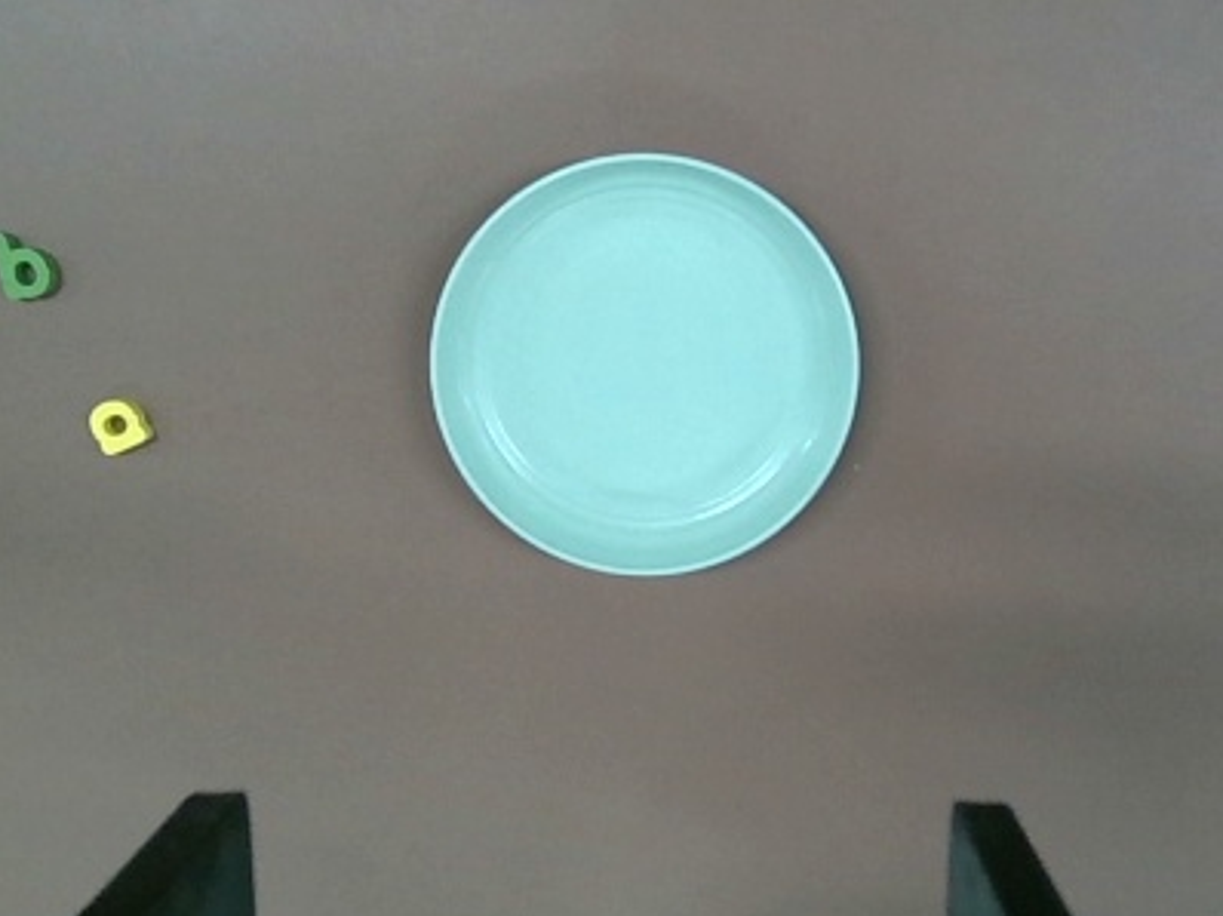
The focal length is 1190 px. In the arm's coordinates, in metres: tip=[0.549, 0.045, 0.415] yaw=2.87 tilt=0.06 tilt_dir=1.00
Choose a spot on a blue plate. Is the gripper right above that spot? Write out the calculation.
Blue plate: pixel (643, 345)
Spot straight below the gripper: (675, 366)
Error right in the picture ≈ -0.015 m
Error up in the picture ≈ 0.010 m
Picture right, in the arm's axes = (cos(yaw), sin(yaw)) = (cos(2.87), sin(2.87)) = (-0.963, 0.268)
Picture up, in the arm's axes = (-sin(yaw), cos(yaw)) = (-0.268, -0.963)
Move = error right × picture right + error up × picture up = -0.015 × (-0.963, 0.268) + 0.010 × (-0.268, -0.963) = (0.012, -0.014) m
Target = tip + move = (0.549, 0.045) + (0.012, -0.014) = (0.561, 0.031) m
Distance to move = √(0.012² + (-0.014)²) = 0.018 m
Lined up (within 0.02 m)? 0.018 < 0.02, so yes
